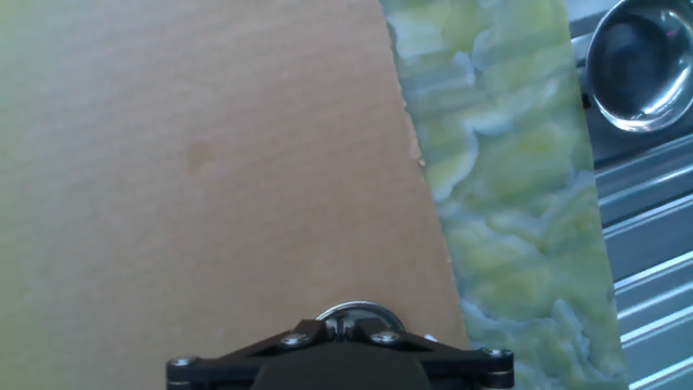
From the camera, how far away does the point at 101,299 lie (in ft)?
0.770

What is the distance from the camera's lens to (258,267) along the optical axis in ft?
0.806

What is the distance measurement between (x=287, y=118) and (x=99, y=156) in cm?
8.6

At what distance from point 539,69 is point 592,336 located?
0.553ft

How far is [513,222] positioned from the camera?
0.277 meters

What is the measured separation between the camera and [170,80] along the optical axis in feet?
0.719

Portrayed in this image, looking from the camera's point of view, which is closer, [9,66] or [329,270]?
[9,66]

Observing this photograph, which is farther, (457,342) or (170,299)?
(457,342)

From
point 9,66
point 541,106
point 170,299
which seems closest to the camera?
point 9,66

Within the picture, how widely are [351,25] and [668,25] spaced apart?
0.174m

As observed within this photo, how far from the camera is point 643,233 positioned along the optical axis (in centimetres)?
30.0

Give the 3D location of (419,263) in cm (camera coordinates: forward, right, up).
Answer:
(26.5, 3.8, -4.0)

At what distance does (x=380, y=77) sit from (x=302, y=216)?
0.078m

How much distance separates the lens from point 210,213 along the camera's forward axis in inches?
9.26

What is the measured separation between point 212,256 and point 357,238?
0.239 feet

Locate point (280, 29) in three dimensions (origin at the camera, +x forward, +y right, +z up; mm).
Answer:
(224, -31, 73)

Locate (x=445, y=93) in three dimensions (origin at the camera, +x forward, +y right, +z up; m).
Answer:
(0.252, 0.049, 0.050)

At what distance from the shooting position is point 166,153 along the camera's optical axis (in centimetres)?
22.5

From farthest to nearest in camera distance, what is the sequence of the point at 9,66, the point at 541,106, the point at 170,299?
the point at 541,106
the point at 170,299
the point at 9,66

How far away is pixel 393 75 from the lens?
0.239 m

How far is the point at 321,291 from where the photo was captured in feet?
0.839

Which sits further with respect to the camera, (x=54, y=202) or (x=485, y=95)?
(x=485, y=95)

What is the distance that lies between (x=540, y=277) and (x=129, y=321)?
0.226 metres
